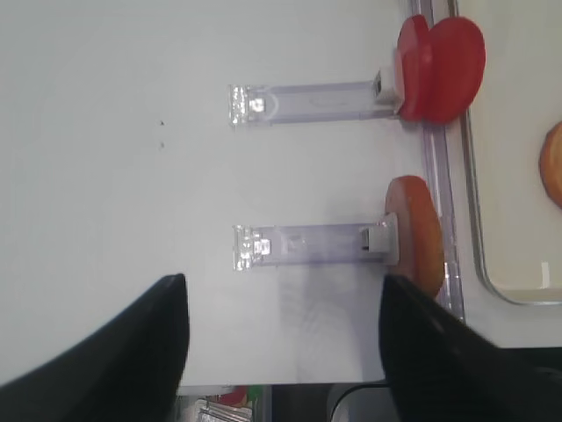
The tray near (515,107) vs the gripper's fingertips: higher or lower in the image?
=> Higher.
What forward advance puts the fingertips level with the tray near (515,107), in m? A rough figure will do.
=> 0.27 m.
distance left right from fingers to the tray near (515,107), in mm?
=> Right 206 mm.
